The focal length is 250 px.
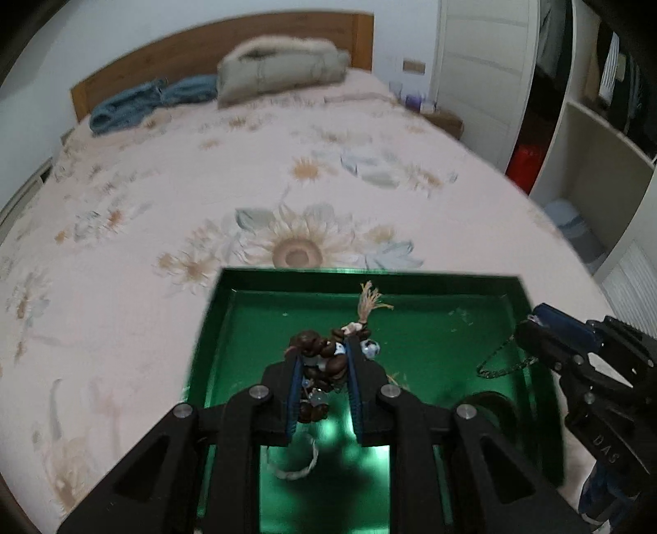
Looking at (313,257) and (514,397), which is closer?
(514,397)

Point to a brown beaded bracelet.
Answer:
(318, 353)

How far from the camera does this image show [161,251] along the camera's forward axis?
0.27 m

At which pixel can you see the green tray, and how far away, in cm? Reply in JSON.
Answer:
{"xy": [214, 312], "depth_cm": 19.5}

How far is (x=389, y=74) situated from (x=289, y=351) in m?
1.71

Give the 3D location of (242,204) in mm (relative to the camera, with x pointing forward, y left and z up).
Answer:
(327, 115, 101)

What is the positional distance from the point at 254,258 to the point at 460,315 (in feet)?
0.71

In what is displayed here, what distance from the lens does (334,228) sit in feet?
0.95

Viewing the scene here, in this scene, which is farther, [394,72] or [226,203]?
[394,72]

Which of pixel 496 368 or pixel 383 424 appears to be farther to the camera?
pixel 496 368

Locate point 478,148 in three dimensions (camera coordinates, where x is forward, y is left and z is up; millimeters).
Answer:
(1087, -857, 721)

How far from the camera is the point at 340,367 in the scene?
106 mm

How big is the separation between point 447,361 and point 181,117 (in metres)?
1.14

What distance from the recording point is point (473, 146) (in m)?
1.12

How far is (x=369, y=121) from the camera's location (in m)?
0.60

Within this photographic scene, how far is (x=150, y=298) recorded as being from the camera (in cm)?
22.5

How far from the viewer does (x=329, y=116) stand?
24.73 inches

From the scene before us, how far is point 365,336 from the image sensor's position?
125 millimetres

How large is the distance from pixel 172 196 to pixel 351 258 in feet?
1.05
